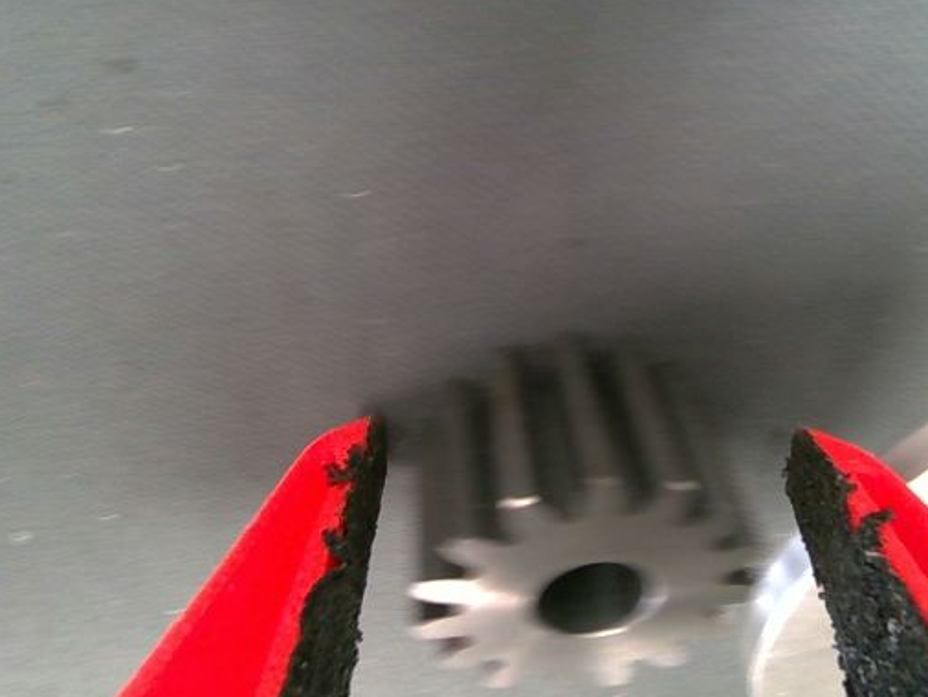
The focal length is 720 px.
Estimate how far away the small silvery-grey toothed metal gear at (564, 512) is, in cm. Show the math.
Physical size ≈ 3.7 cm
Opposite edges: (424, 512), (738, 512)
Apparent size = 738 - 424 = 314 px
Distance from the camera = focal length × physical size / apparent size = 720 × 3.7 / 314 = 8.5 cm
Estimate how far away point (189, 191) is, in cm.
7.5
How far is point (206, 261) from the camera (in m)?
0.08
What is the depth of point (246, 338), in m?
0.09
